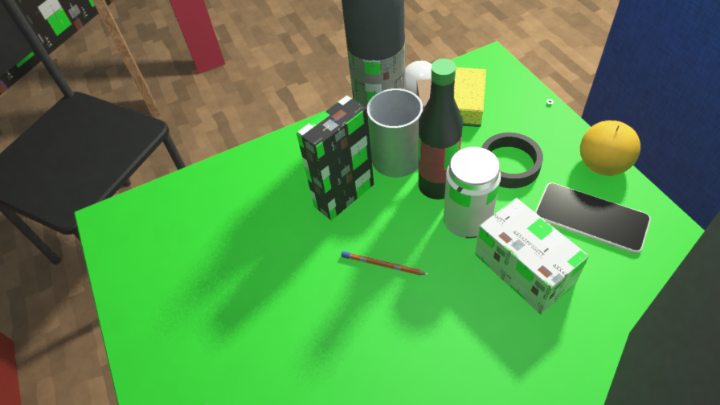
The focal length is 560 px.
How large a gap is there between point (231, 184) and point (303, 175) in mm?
116

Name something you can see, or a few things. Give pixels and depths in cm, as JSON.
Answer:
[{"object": "mug", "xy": [394, 141], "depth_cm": 82.0}, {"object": "jar", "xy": [470, 190], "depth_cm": 72.3}, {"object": "box", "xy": [529, 255], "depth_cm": 70.1}]

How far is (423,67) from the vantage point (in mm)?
938

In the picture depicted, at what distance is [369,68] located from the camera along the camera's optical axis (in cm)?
83.5

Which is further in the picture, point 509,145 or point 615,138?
point 509,145

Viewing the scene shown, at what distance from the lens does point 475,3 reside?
106.28 inches

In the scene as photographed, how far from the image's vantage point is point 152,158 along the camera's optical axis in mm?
2251

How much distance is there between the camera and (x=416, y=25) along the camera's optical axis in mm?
2634

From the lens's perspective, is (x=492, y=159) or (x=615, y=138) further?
(x=615, y=138)

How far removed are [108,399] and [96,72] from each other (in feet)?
5.197

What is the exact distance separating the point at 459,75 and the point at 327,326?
48.8cm

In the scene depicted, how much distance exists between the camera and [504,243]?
2.342 ft

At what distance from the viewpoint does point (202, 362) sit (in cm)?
72.9

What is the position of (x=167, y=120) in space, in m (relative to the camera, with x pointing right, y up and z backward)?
(-0.814, 0.348, -2.379)

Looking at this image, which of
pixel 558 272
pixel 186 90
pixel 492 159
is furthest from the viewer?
pixel 186 90

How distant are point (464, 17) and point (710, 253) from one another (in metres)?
2.440

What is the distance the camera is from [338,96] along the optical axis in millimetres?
2386

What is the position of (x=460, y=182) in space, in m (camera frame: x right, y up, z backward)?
(0.128, 0.026, -0.716)
